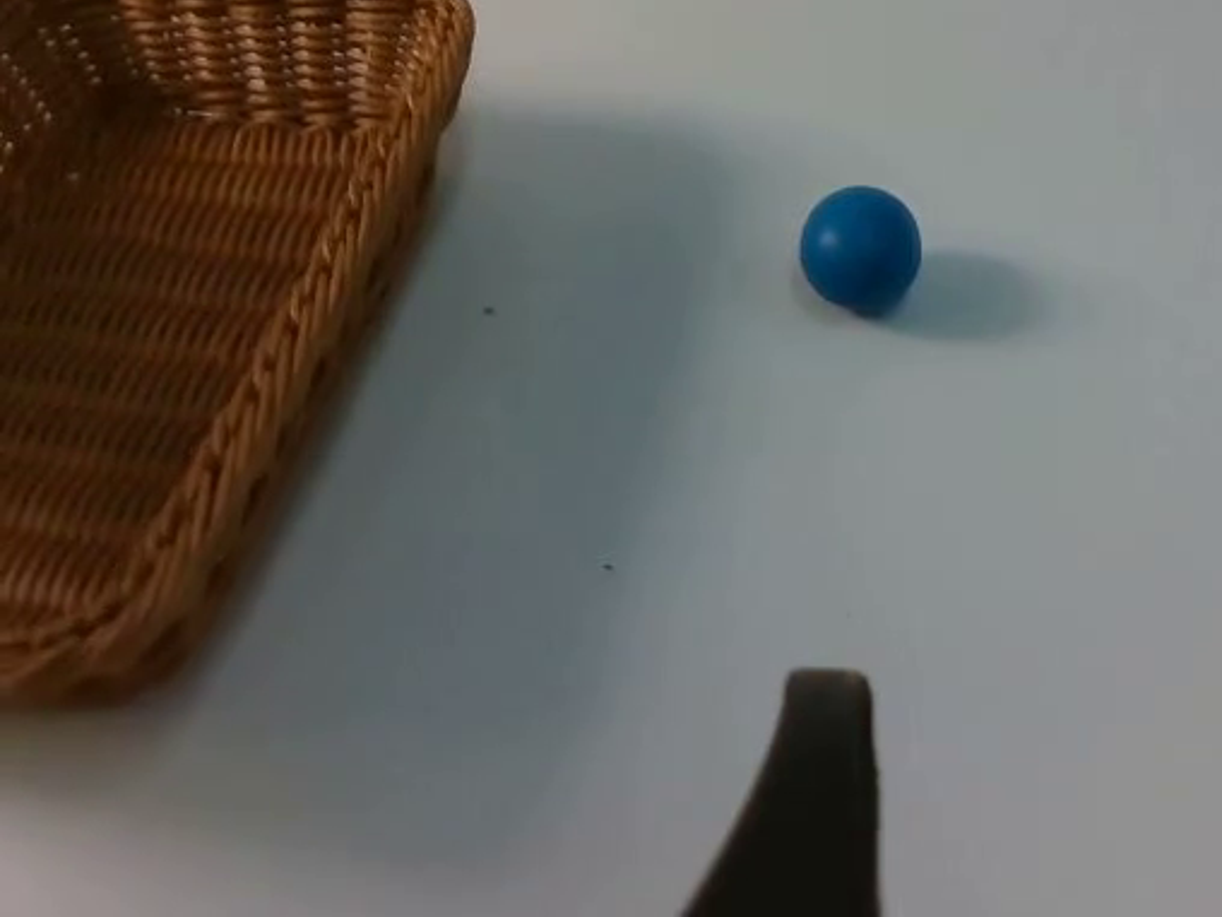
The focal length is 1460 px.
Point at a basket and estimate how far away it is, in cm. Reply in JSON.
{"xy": [196, 244], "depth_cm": 53.6}
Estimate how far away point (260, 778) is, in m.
0.413
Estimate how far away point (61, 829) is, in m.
0.404
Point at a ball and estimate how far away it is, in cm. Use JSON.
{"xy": [859, 244], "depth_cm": 49.6}
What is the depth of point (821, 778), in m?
0.097
